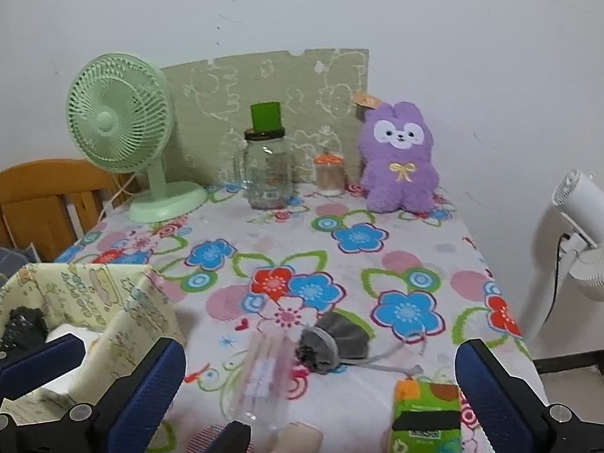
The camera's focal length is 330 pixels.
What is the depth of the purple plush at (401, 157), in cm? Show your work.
Actual span ≈ 11.9 cm
Opposite edges: (364, 160), (431, 156)
Span in the image = √((431 − 364)² + (160 − 156)²) = 67 px
Depth = focal length × actual span ÷ span in the image = 330 × 11.9 ÷ 67 = 58.6 cm
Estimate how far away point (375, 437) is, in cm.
22.5
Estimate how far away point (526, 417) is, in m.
0.063
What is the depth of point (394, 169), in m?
0.538
